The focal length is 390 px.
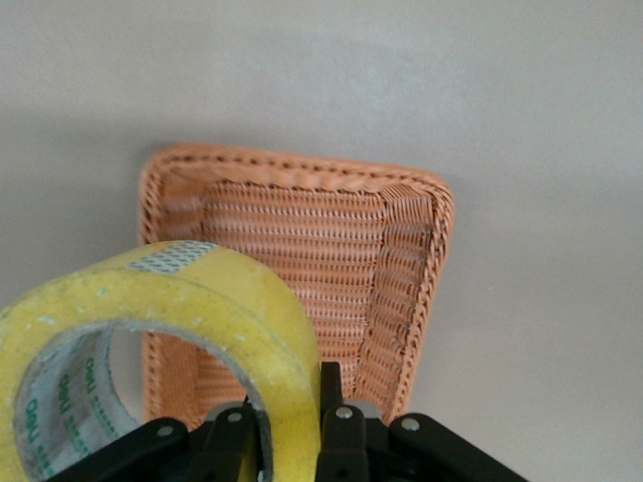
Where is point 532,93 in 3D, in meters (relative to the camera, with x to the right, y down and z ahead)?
(0.188, -0.134, 0.347)

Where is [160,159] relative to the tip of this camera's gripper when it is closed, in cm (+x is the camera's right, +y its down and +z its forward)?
(-10.6, -12.0, 11.3)

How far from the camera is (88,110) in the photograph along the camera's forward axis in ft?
1.02

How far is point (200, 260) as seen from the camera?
0.12 meters

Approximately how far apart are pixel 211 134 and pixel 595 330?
46.5cm

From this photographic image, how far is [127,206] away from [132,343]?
0.452 feet

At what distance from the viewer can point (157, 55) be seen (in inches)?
11.96

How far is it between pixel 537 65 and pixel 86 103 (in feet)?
1.25

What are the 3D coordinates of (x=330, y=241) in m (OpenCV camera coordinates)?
(0.006, -0.001, 0.367)

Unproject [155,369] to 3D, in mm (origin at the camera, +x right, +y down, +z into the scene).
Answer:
(-142, 107, 326)

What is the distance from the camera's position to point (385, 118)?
34.0cm

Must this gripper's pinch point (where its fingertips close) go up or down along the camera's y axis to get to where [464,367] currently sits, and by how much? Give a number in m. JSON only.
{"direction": "down", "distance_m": 0.081}

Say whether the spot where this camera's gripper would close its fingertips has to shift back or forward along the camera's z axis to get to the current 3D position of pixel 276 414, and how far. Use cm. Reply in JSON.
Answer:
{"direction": "back", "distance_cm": 5.1}

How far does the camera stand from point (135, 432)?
0.11 meters

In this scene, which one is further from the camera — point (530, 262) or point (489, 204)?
point (530, 262)

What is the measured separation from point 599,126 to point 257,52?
32.1 centimetres

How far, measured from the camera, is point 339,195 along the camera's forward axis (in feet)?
1.16

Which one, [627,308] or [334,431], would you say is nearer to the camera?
[334,431]

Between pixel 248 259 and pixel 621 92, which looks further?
pixel 621 92

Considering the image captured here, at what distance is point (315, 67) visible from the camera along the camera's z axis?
32.0 centimetres

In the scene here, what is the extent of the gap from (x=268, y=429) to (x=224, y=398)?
0.32 metres

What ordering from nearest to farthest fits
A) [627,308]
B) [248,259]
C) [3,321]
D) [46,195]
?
[3,321] < [248,259] < [46,195] < [627,308]

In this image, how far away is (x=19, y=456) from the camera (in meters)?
0.12

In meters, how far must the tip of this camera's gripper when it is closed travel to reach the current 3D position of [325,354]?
0.25

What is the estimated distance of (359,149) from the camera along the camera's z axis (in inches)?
13.63

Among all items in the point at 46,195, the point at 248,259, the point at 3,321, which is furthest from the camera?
the point at 46,195

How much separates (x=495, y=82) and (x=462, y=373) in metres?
0.31
